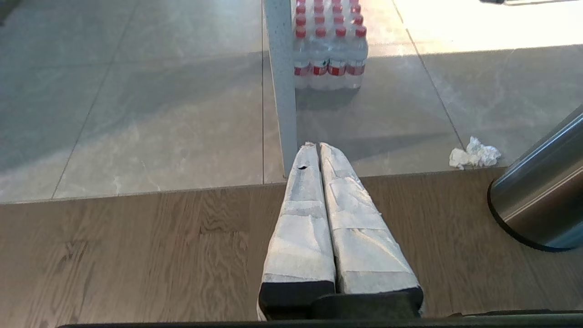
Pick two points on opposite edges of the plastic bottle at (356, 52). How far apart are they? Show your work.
Physical size ≈ 20.7 cm
Edges: (355, 88), (358, 26)
Apparent size = √((358 - 355)² + (88 - 26)²) = 62 px
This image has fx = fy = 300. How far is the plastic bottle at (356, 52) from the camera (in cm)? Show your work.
Distance from the camera = focal length × physical size / apparent size = 300 × 20.7 / 62 = 100.2 cm
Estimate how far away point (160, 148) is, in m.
0.952
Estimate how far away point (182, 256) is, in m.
0.757
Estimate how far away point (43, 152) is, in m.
0.963
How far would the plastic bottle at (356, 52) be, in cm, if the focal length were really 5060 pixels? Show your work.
Distance from the camera = focal length × physical size / apparent size = 5060 × 20.7 / 62 = 1689.4 cm
